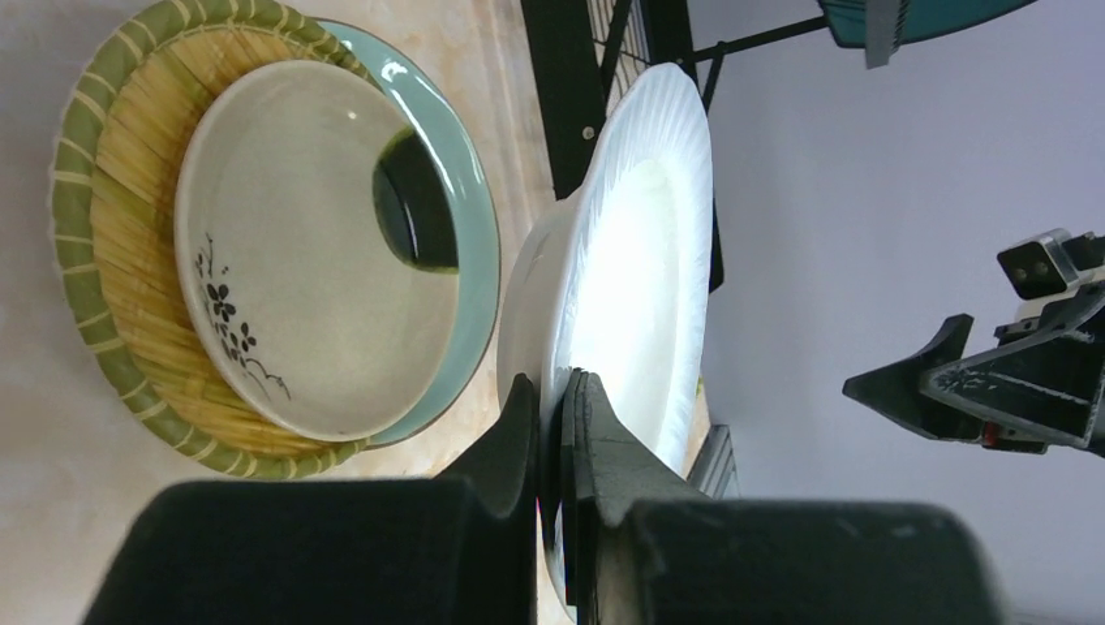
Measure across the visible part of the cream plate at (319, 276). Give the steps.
Real size ≈ 14.4 cm
Edges: (276, 64), (356, 437)
Size in the image = √((356 − 276)² + (437 − 64)²) = 381 px
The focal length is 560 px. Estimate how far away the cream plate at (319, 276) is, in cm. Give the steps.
Distance = focal length × real size ÷ size in the image = 560 × 14.4 ÷ 381 = 21.2 cm
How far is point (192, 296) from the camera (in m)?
0.167
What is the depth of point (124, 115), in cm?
15.4
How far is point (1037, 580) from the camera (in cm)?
74.6
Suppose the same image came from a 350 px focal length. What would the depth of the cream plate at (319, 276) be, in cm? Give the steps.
Distance = focal length × real size ÷ size in the image = 350 × 14.4 ÷ 381 = 13.2 cm
